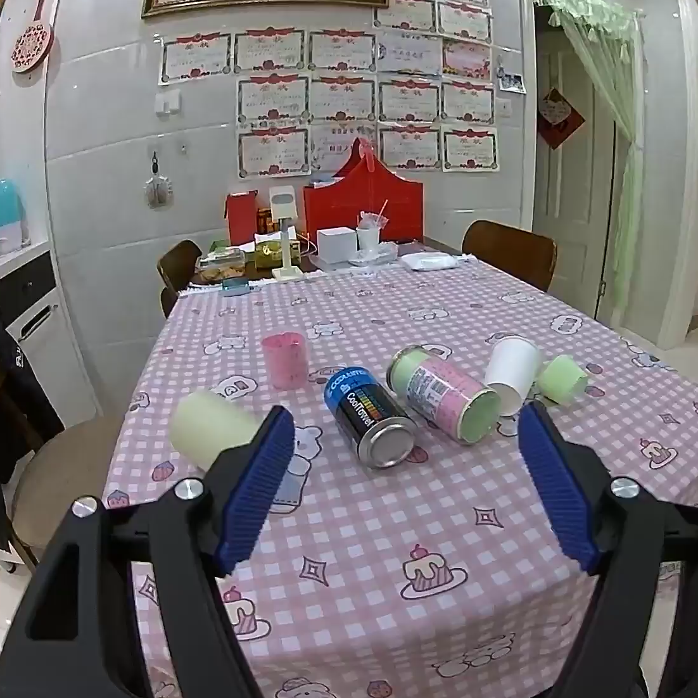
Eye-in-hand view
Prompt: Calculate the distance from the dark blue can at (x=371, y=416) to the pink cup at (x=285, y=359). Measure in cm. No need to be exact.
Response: I'd say 18 centimeters.

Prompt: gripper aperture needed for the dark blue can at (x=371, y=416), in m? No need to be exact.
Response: Around 0.06 meters, I'd say.

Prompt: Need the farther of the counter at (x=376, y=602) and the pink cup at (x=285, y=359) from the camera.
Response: Looks like the pink cup.

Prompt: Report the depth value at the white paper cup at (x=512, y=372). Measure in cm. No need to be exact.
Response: Its depth is about 45 centimeters.

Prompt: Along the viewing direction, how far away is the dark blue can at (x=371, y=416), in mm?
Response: The depth is 360 millimeters.

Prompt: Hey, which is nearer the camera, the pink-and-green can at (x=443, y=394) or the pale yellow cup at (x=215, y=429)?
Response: I'd say the pale yellow cup.

